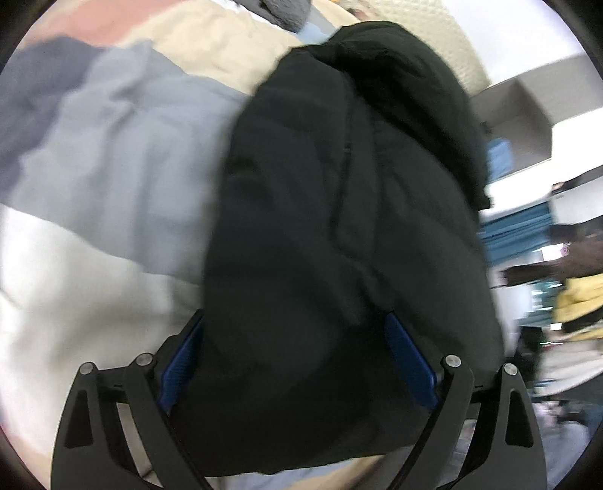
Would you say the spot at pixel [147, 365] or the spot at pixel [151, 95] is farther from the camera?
spot at pixel [151, 95]
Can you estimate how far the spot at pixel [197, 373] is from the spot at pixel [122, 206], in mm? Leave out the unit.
84
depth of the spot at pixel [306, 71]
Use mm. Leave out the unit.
153
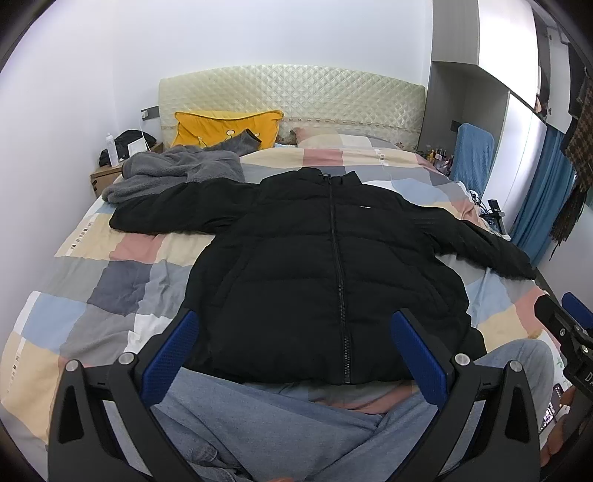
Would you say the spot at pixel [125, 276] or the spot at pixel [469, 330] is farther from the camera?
spot at pixel [125, 276]
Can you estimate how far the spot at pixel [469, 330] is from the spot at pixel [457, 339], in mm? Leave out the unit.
41
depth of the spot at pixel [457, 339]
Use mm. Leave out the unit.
274
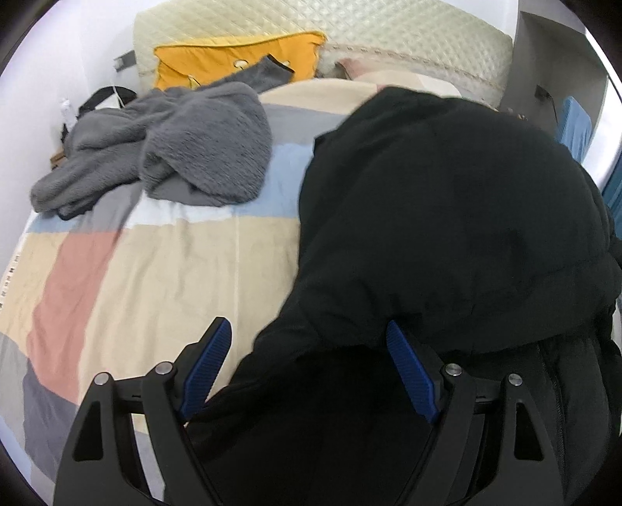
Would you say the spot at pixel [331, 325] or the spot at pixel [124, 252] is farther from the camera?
spot at pixel [124, 252]
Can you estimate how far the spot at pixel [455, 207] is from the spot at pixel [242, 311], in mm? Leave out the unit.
176
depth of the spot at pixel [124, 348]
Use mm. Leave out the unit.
157
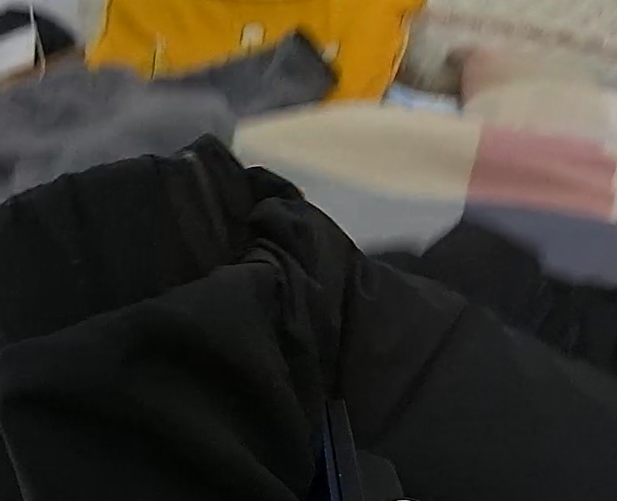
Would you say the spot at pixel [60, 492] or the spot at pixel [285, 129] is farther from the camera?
spot at pixel [285, 129]
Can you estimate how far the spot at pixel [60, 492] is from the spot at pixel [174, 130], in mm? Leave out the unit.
435
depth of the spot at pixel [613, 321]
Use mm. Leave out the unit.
287
